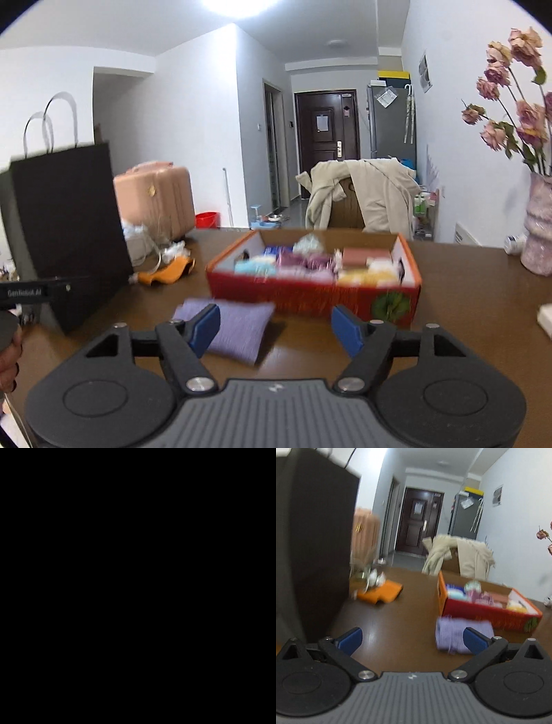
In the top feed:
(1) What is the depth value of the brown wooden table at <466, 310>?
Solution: 334 mm
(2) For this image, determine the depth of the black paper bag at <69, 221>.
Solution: 356 mm
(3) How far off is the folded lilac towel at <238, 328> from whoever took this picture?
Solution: 317 mm
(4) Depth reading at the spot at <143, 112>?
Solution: 2976 mm
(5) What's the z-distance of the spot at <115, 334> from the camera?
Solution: 72 mm
